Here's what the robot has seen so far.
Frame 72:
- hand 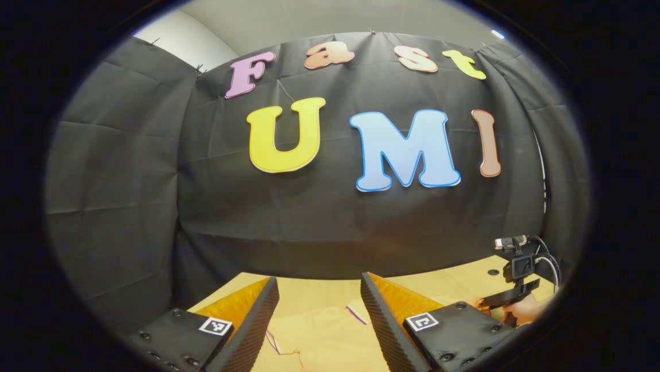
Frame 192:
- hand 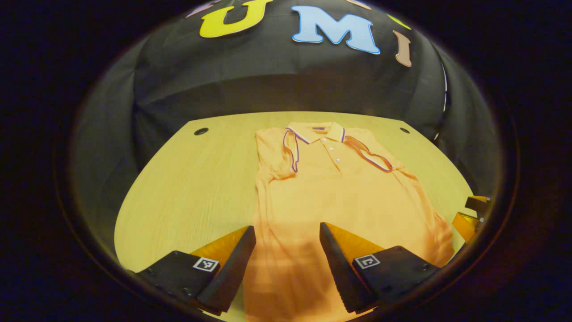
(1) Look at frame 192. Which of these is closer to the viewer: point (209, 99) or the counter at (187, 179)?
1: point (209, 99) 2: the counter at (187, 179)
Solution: 2
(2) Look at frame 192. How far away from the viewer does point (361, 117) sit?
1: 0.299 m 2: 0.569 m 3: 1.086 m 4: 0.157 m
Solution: 2
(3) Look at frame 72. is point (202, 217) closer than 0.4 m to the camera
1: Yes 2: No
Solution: 2
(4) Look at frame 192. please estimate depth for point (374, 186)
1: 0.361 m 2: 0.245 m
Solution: 2
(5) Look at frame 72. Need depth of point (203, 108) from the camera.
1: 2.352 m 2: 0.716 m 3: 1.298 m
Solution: 2
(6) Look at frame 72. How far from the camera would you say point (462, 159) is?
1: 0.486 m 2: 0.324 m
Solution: 1
